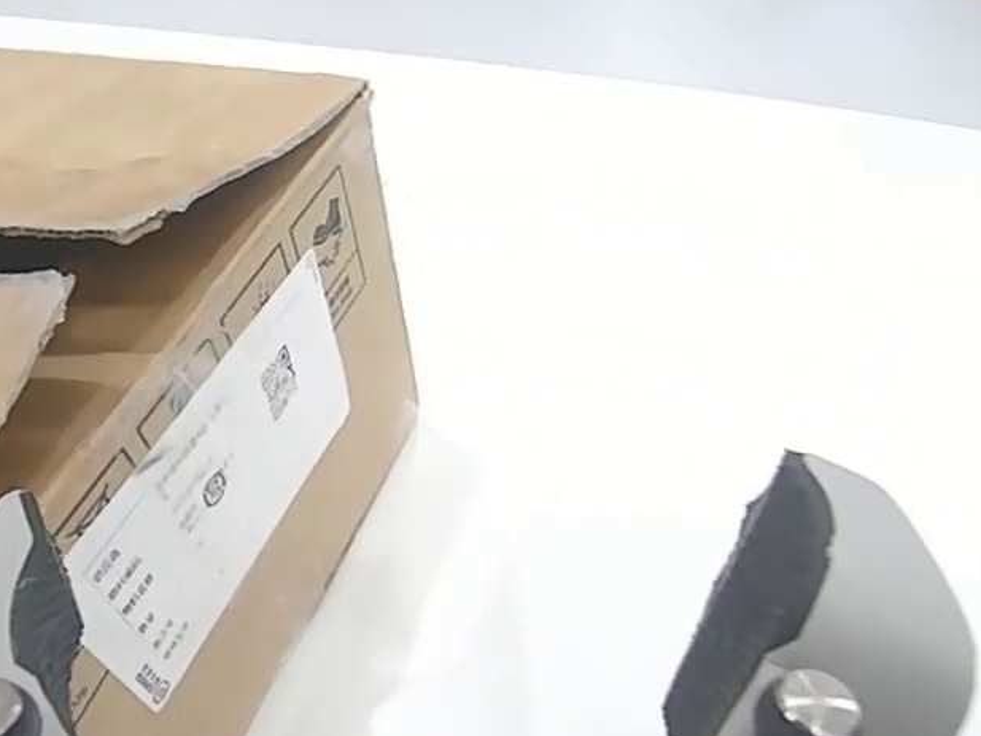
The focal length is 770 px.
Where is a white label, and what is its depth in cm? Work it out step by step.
Pixel: (155, 571)
Endpoints: (97, 659), (325, 299)
Apparent size = sqrt((325 - 97)^2 + (659 - 299)^2) = 426 px
True size: about 13.2 cm
Depth = focal length * true size / apparent size = 770 * 13.2 / 426 = 23.9 cm
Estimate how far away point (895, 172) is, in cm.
42.0
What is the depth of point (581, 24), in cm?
172.4
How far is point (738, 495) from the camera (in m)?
0.33
